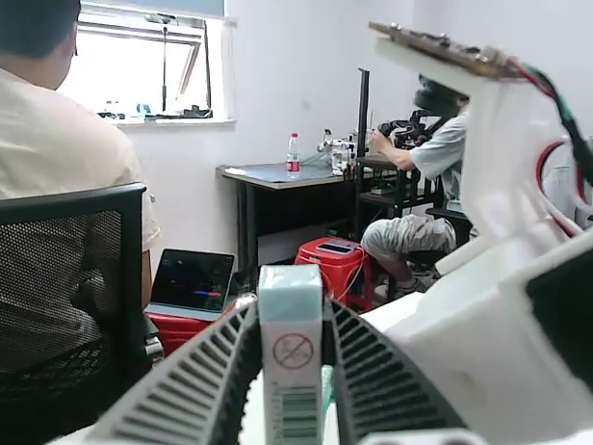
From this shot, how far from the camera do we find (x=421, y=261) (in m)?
2.01

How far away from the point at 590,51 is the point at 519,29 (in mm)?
459

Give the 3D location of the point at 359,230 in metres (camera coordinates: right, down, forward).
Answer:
(0.361, 0.047, 2.485)

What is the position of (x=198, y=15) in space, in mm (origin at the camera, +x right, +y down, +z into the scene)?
(-532, -1123, 2379)

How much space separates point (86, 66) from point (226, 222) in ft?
3.70

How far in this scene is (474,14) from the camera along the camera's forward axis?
294.3 cm

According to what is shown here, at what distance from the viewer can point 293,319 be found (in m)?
0.12

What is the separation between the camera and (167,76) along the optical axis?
2376 mm

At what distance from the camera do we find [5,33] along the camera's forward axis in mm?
614

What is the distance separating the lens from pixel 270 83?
2.75 metres

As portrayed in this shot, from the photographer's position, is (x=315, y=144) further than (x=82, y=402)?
Yes

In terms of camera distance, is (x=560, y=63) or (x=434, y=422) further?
(x=560, y=63)

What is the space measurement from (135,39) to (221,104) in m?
0.56

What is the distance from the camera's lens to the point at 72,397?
66.8 centimetres

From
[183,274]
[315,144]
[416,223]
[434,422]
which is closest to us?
[434,422]

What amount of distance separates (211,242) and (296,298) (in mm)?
2613

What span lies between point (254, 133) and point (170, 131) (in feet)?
1.79

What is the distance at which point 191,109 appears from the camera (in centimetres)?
247.2

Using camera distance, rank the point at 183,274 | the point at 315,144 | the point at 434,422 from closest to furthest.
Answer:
the point at 434,422
the point at 183,274
the point at 315,144

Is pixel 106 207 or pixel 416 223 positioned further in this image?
pixel 416 223

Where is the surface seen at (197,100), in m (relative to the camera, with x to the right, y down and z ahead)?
(-0.569, -0.702, 2.512)

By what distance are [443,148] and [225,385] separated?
71.88 inches

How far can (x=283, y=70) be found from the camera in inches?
109.57
